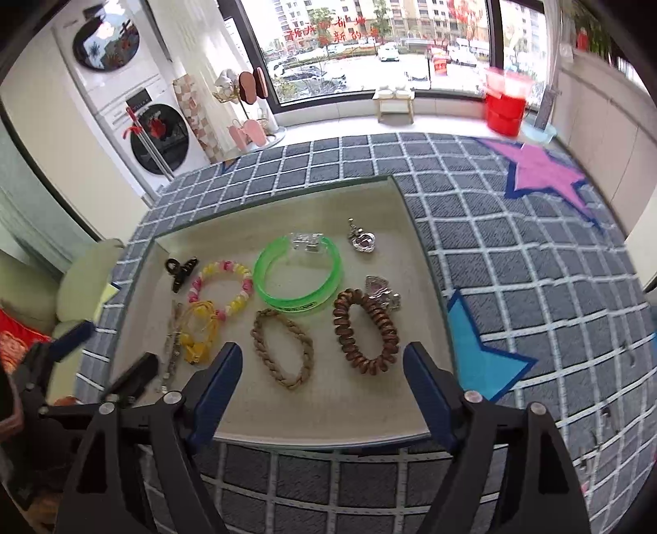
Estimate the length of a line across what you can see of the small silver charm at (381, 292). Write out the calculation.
Real span ≈ 3.4 cm
Edges: (367, 276), (397, 309)
Span in the image = √((397 - 367)² + (309 - 276)²) = 45 px
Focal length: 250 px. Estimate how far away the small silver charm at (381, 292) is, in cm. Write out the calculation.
Depth = focal length × real span / span in the image = 250 × 3.4 / 45 = 18.9 cm
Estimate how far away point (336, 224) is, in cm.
23.3
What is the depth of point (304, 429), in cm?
14.6
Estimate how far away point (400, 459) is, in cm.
12.3
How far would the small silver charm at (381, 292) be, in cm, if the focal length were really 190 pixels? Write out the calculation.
Depth = focal length × real span / span in the image = 190 × 3.4 / 45 = 14.4 cm
